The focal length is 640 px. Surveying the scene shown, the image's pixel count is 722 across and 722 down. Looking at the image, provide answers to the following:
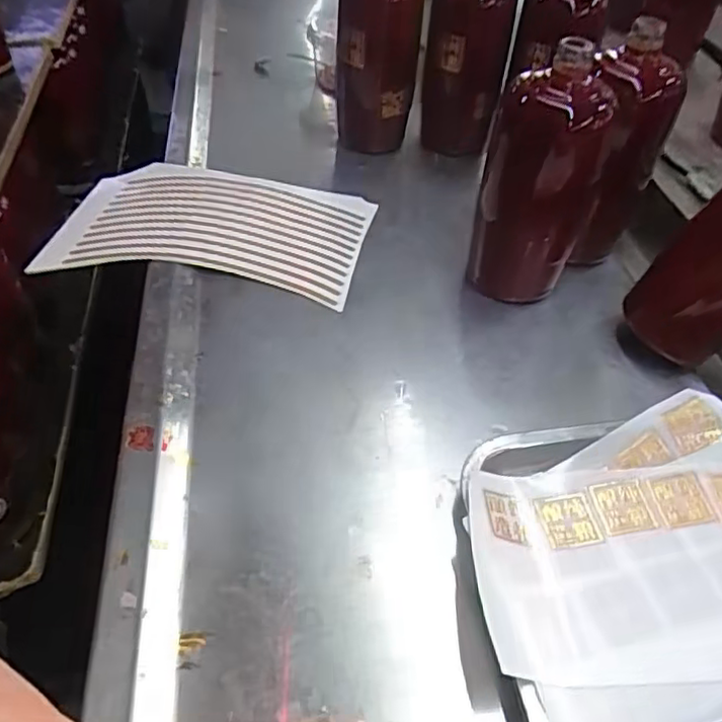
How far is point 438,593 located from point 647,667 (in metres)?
0.112

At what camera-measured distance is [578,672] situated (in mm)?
322

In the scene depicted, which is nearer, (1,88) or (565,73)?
(565,73)

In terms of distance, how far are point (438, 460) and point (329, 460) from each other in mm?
71

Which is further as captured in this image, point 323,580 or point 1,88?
point 1,88

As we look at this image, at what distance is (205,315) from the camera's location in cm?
50.0

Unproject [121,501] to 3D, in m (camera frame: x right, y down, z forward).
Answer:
(-0.140, 0.082, 0.376)

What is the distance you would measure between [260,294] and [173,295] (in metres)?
0.070

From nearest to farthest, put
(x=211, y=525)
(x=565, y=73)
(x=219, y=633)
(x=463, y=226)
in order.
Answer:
(x=219, y=633)
(x=211, y=525)
(x=565, y=73)
(x=463, y=226)

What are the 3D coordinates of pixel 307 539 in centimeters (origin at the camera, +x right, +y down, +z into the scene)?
(-3.1, 10.2, 37.0)

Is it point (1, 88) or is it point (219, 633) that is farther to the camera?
point (1, 88)

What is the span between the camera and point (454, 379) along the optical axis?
463 mm

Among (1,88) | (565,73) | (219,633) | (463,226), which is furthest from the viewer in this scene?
(1,88)

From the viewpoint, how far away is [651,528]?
383 mm

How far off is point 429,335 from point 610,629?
9.09 inches

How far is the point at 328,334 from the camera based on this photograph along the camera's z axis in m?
0.484

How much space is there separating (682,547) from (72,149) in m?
0.859

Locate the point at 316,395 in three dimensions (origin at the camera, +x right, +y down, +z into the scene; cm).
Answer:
(-3.1, 2.4, 44.8)

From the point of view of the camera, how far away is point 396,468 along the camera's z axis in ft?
1.347

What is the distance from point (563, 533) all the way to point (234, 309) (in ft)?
0.962

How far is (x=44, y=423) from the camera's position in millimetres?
625

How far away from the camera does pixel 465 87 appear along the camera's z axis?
737 millimetres

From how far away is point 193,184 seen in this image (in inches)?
23.38
